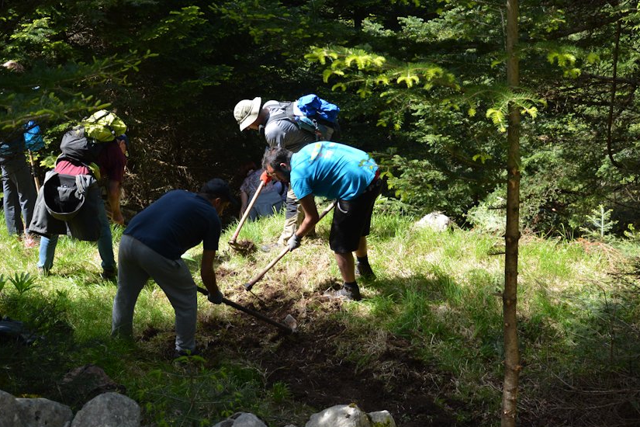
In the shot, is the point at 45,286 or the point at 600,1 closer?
the point at 600,1

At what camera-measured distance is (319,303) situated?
746 cm

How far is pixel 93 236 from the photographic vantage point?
7.37 metres

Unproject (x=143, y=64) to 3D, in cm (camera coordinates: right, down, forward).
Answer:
(-270, -227, 1120)

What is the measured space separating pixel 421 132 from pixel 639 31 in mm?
3849

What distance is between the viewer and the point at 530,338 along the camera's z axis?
6.73 meters

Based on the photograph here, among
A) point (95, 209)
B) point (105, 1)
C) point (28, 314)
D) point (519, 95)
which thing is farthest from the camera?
point (95, 209)

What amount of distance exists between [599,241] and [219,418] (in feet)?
19.6

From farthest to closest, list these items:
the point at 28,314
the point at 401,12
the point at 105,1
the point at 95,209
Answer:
the point at 401,12
the point at 95,209
the point at 28,314
the point at 105,1

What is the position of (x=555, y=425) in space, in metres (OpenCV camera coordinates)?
(1.78, 1.60, 5.62)

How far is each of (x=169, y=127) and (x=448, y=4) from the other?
8412 mm

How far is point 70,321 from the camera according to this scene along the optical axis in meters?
6.59

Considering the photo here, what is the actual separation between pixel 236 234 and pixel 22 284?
2.70 metres

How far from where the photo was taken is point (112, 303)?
6.98 metres

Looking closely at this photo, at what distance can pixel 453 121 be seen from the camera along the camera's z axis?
501 cm

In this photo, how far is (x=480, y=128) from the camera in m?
4.98

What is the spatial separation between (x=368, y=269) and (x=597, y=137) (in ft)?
8.77

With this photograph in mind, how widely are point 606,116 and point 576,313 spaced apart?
1.83m

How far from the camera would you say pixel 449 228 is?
9.66 meters

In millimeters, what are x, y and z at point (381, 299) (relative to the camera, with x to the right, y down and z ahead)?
(608, 850, 7363)

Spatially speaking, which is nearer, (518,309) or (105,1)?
(105,1)

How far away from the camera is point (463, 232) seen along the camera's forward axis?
30.4 ft
